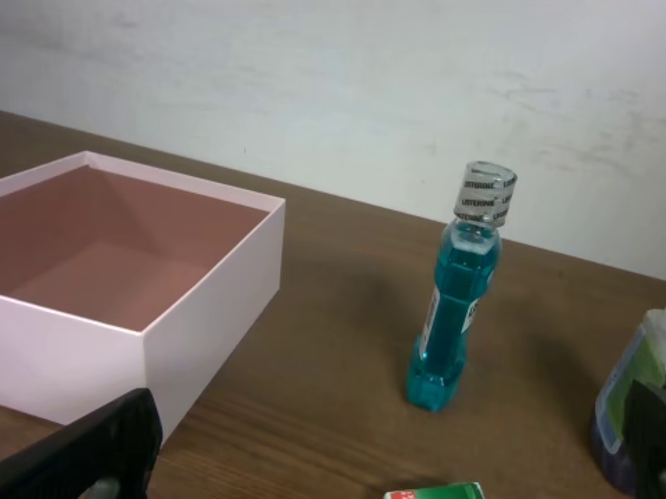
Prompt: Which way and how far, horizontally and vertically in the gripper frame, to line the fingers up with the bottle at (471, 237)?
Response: It's 0.056 metres right and 0.036 metres down.

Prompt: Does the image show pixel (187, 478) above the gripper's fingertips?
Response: No.

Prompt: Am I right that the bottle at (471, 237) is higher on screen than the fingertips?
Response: Yes.

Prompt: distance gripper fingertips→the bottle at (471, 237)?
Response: About 0.190 metres straight-line.

